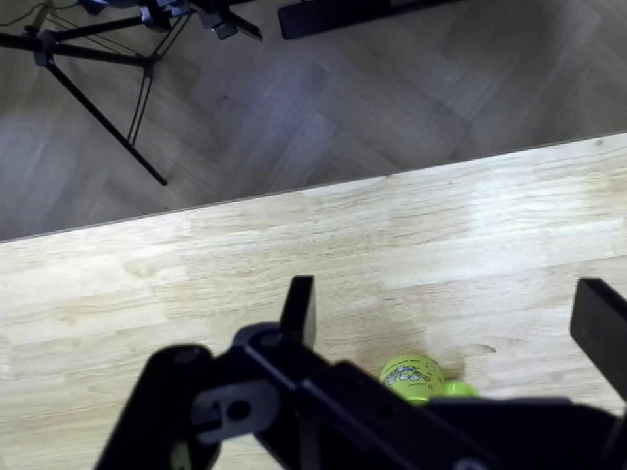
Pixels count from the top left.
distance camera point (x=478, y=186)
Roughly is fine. 0.5 meters
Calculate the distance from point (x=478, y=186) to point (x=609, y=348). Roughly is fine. 0.4 meters
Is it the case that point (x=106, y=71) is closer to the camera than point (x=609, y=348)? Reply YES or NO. NO
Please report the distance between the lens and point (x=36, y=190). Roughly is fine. 1.4 meters
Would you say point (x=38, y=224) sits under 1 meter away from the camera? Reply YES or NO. NO
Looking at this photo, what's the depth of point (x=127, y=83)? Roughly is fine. 1.3 meters
